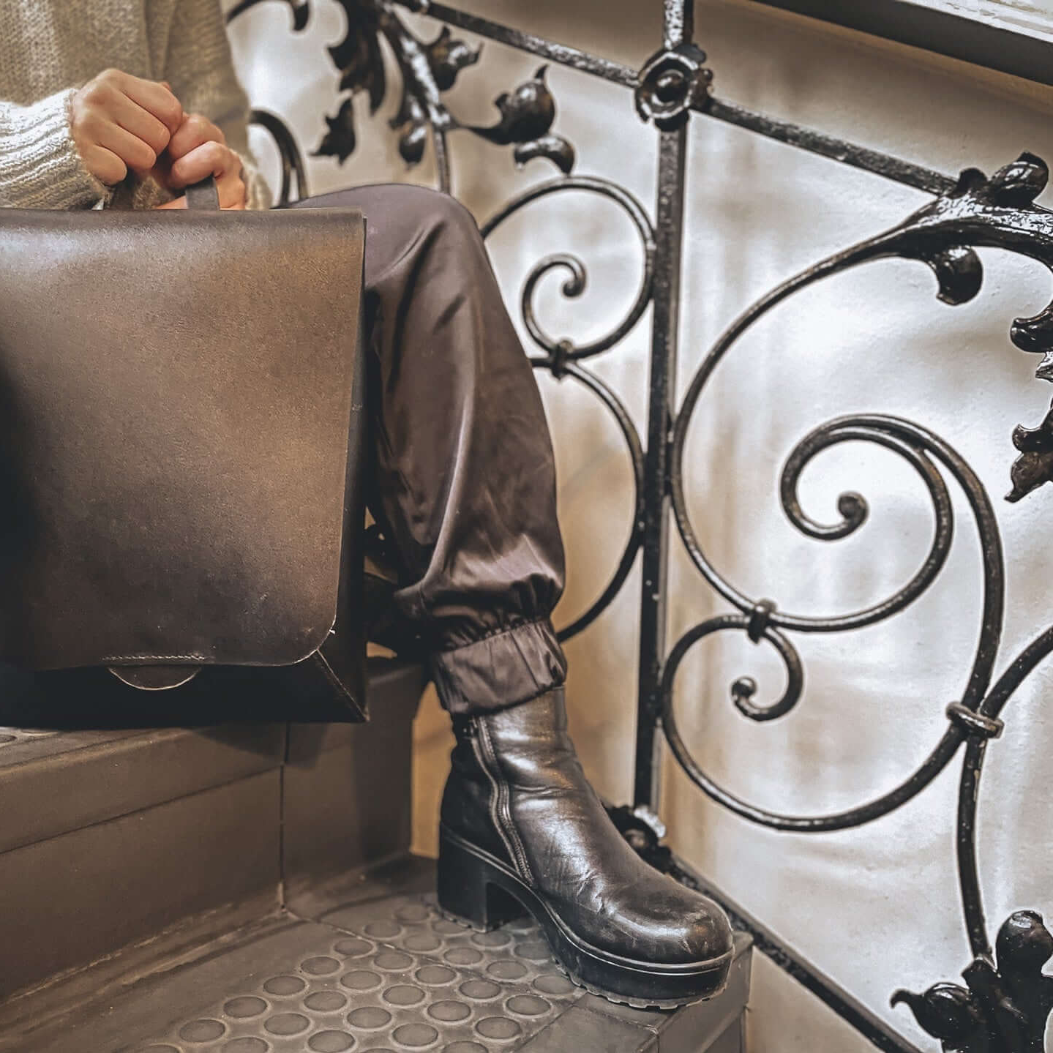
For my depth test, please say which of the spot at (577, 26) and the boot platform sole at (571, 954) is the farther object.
spot at (577, 26)
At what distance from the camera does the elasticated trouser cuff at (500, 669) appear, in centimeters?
93.1
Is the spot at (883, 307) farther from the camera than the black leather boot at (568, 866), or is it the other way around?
spot at (883, 307)
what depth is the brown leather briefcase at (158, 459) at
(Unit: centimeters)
85.4
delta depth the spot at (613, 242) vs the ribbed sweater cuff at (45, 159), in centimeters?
33.0
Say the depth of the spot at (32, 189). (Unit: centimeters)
94.2
